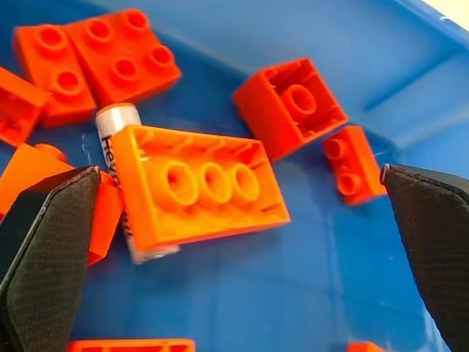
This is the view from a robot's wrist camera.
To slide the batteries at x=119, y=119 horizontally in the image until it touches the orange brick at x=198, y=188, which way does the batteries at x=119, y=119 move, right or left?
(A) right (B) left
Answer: A
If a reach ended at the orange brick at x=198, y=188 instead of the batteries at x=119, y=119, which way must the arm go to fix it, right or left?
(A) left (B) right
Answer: A
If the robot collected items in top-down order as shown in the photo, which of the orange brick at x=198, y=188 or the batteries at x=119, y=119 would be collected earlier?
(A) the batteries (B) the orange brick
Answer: A
